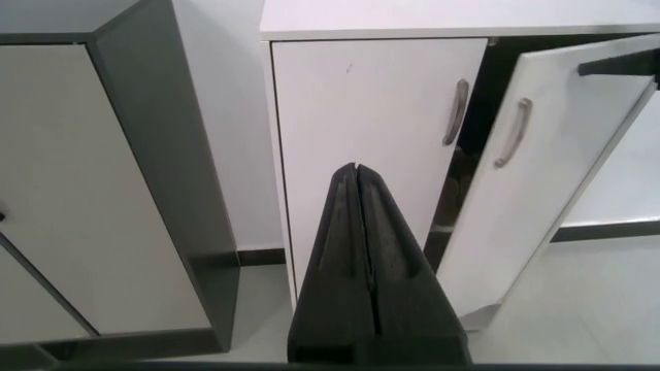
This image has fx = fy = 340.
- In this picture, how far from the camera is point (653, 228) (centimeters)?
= 107.3
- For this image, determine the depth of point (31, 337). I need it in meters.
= 0.672
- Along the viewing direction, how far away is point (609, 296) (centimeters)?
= 93.2
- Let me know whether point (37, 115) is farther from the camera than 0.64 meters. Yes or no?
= No
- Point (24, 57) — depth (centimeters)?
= 33.4
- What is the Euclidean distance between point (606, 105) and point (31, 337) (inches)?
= 42.0
